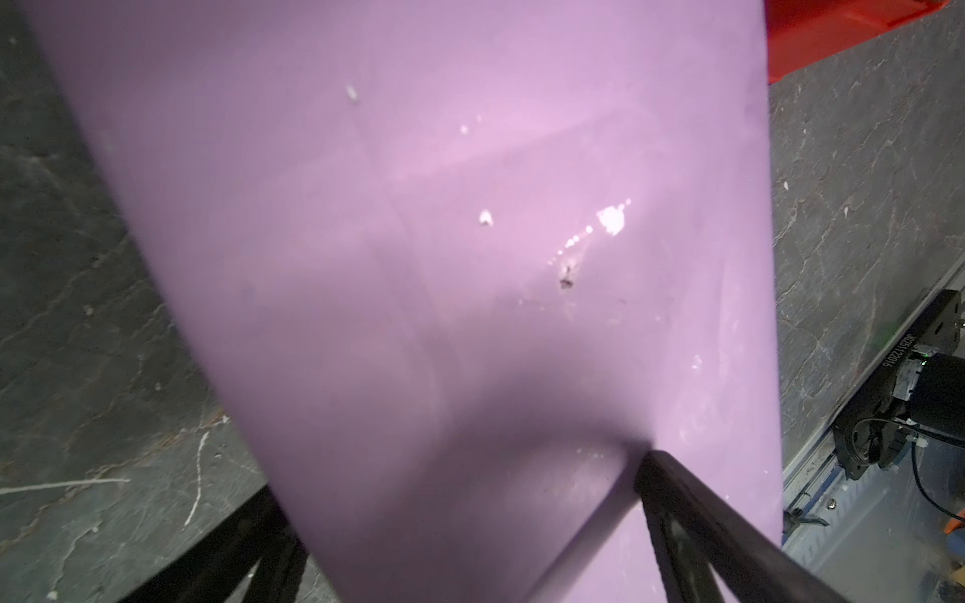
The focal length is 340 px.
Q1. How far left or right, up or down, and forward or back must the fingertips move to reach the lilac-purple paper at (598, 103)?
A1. right by 19 mm; up by 88 mm; back by 3 mm

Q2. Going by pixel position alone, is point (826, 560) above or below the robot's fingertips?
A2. below

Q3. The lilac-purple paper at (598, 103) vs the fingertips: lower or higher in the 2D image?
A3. higher

